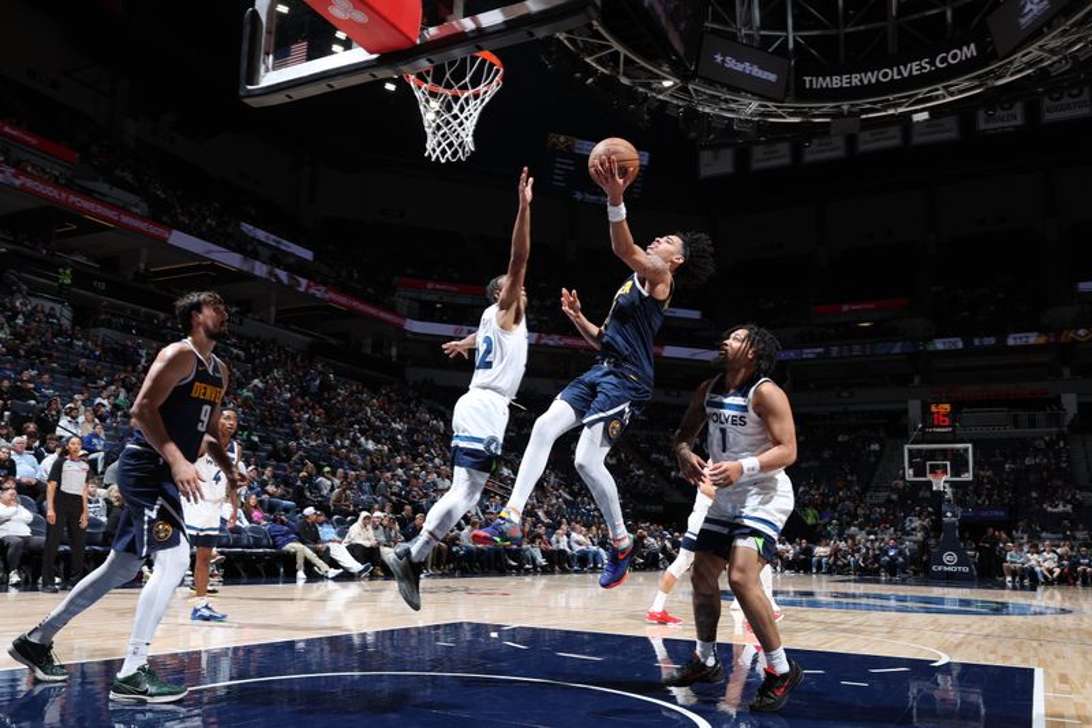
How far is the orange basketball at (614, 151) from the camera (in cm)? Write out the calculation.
Edge pixels: (588, 160), (641, 161)
Real size ≈ 29.6 cm
Size in the image = √((641 − 588)² + (161 − 160)²) = 53 px
Focal length ≈ 870 px
Distance from the camera = focal length × real size ÷ size in the image = 870 × 29.6 ÷ 53 = 485.9 cm
